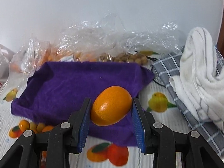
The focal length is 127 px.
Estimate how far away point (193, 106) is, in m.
0.231
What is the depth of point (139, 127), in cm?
7.9
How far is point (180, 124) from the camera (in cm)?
23.9
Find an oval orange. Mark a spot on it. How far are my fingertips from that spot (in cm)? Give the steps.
Where the fingertips would meet: pixel (112, 104), depth ≈ 12.9 cm
Oval orange: pixel (111, 108), depth ≈ 10.0 cm
Forward = object depth − fingertip depth = 10.0 − 12.9 = -2.9 cm
Right of the fingertips ≈ -0.1 cm
Down from the fingertips ≈ -0.4 cm
Total distance = √(forward² + right² + down²) = √((-2.9)² + (-0.1)² + (-0.4)²) = 2.9 cm
